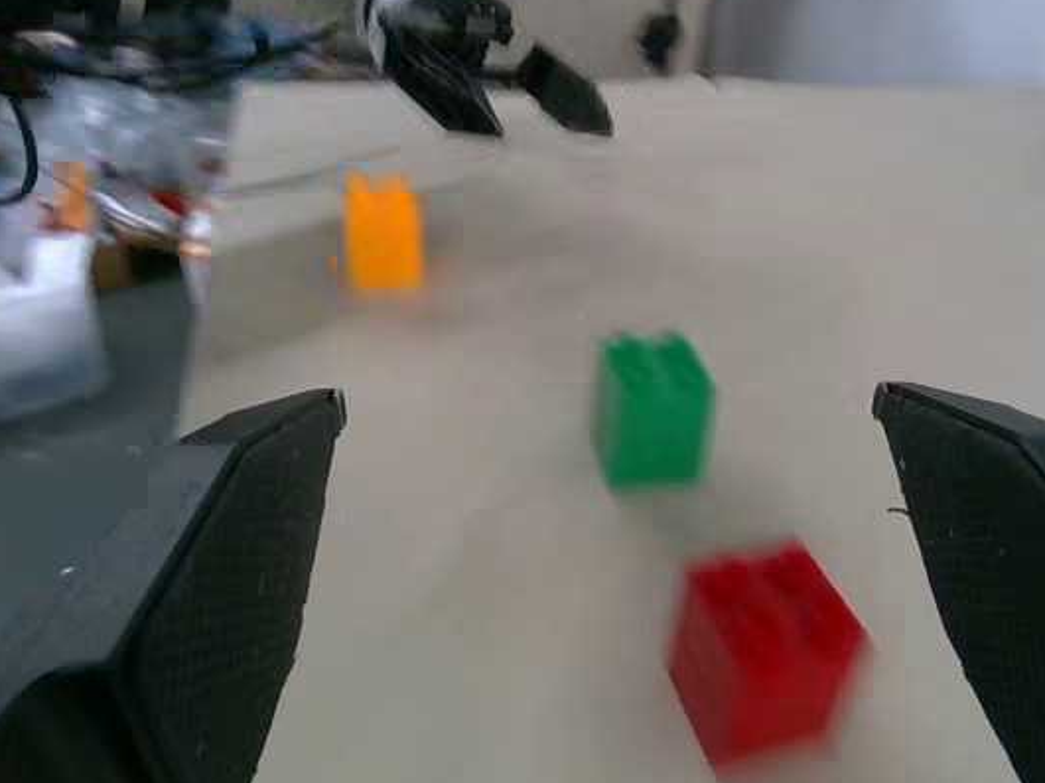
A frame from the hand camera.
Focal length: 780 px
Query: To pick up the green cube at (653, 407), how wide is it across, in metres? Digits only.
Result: 0.037
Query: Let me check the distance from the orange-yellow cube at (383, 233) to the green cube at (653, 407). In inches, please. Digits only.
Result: 6.4
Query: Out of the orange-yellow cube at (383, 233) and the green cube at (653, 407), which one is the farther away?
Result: orange-yellow cube
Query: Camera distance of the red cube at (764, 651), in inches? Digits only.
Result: 6.3
